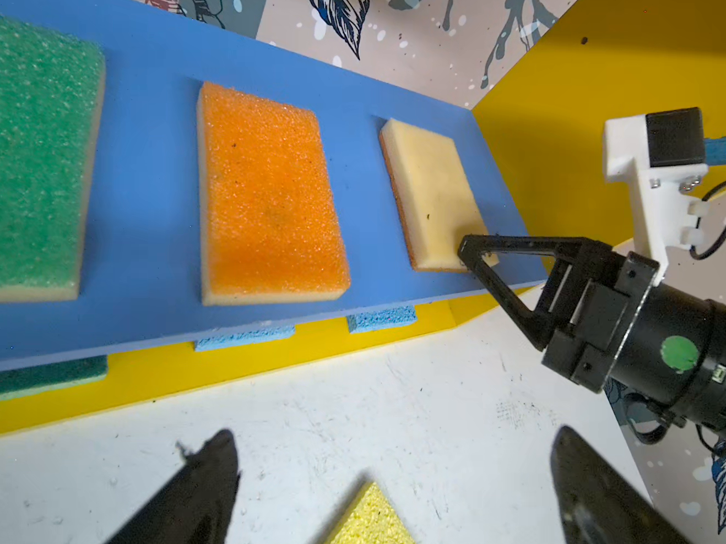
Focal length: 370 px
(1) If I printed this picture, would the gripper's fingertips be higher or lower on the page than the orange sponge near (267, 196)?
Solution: Lower.
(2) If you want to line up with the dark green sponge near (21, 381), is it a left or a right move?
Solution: Left.
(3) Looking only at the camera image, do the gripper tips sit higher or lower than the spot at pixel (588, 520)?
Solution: Higher.
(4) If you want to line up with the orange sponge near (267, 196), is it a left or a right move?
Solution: Left.
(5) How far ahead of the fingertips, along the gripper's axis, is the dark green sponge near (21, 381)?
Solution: 90 millimetres.
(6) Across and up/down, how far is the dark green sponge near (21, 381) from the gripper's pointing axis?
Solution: 204 millimetres left / 74 millimetres down.
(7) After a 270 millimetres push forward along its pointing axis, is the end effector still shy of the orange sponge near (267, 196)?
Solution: No.
